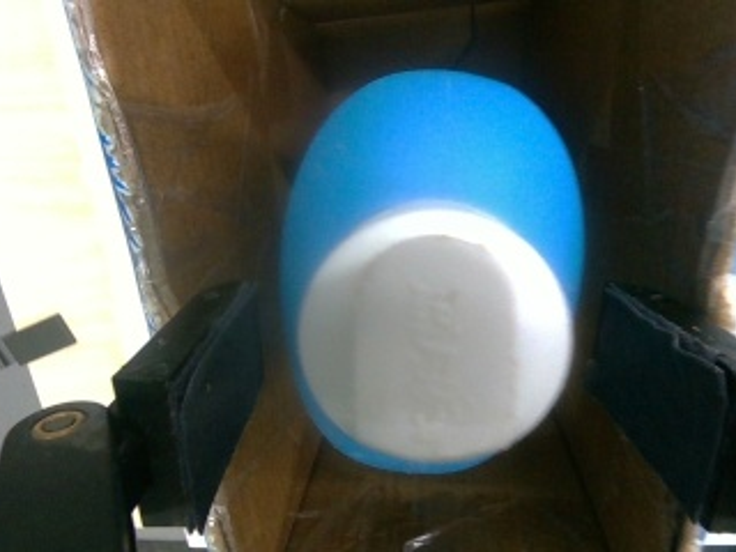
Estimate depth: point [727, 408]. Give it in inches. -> 2.4
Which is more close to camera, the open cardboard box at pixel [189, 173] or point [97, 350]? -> open cardboard box at pixel [189, 173]
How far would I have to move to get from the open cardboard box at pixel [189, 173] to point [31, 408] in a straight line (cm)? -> 126.7
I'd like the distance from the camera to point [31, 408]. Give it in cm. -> 110.7
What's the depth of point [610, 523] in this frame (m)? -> 0.129
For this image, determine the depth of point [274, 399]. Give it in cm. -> 13.8
